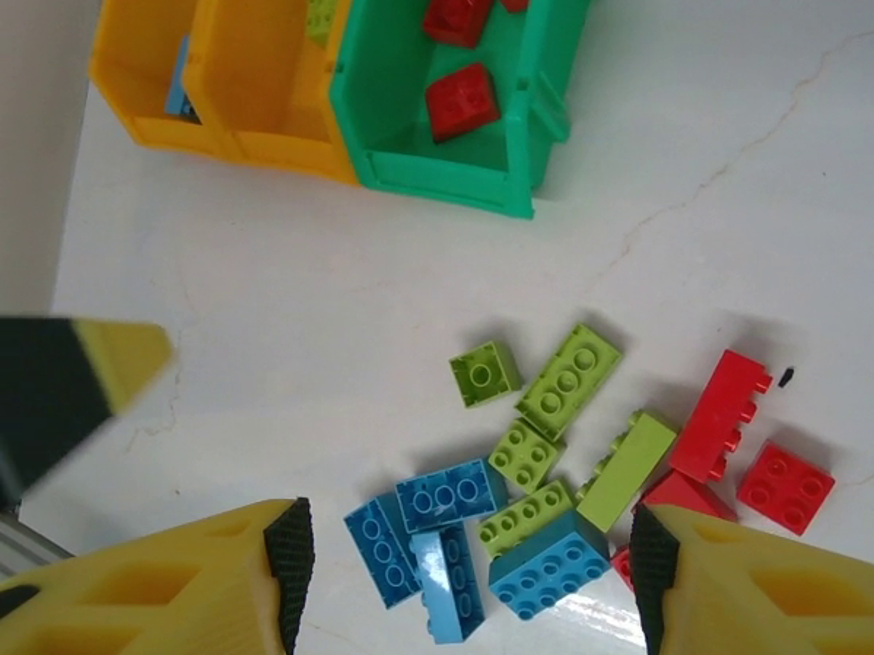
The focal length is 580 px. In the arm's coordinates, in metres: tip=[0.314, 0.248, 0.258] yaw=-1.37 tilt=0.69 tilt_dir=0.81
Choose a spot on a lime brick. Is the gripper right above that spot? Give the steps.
Lime brick: at (533, 512)
Spot straight below the gripper: (651, 422)
Error right in the image ≈ -0.070 m
Error up in the image ≈ -0.056 m
Image right, in the arm's axes = (cos(yaw), sin(yaw)) = (cos(-1.37), sin(-1.37)) = (0.199, -0.980)
Image up, in the arm's axes = (-sin(yaw), cos(yaw)) = (0.980, 0.199)
Move = error right × image right + error up × image up = -0.070 × (0.199, -0.980) + (-0.056) × (0.980, 0.199) = (-0.069, 0.057) m
Target = tip + move = (0.314, 0.248) + (-0.069, 0.057) = (0.245, 0.305) m
Length of the move = √((-0.069)² + 0.057²) = 0.089 m
Lined up (within 0.02 m)? 0.089 ≥ 0.02, so no
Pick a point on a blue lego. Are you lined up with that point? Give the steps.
Blue lego: at (565, 556)
Spot straight below the gripper: (651, 422)
Error right in the image ≈ -0.045 m
Error up in the image ≈ -0.071 m
Image right, in the arm's axes = (cos(yaw), sin(yaw)) = (cos(-1.37), sin(-1.37)) = (0.199, -0.980)
Image up, in the arm's axes = (-sin(yaw), cos(yaw)) = (0.980, 0.199)
Move = error right × image right + error up × image up = -0.045 × (0.199, -0.980) + (-0.071) × (0.980, 0.199) = (-0.079, 0.030) m
Target = tip + move = (0.314, 0.248) + (-0.079, 0.030) = (0.235, 0.278) m
Length of the move = √((-0.079)² + 0.030²) = 0.085 m
Lined up (within 0.02 m)? 0.085 ≥ 0.02, so no
